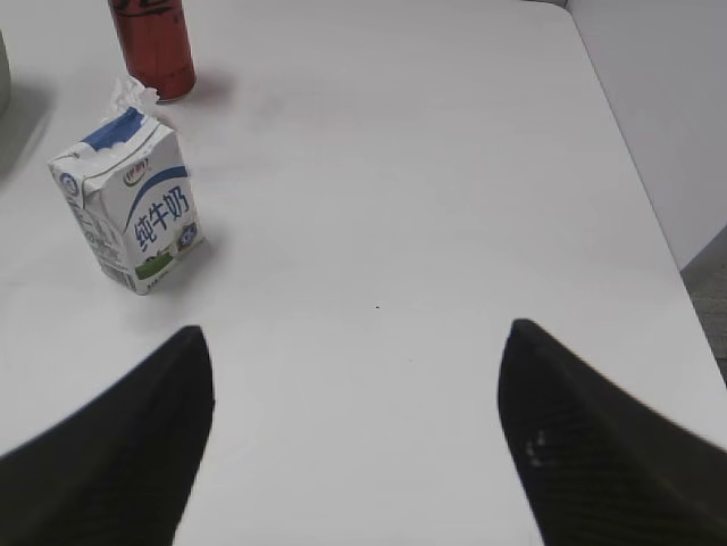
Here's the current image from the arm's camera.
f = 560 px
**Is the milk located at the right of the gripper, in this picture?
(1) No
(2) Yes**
(1) No

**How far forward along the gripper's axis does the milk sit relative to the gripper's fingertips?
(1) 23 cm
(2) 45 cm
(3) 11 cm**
(1) 23 cm

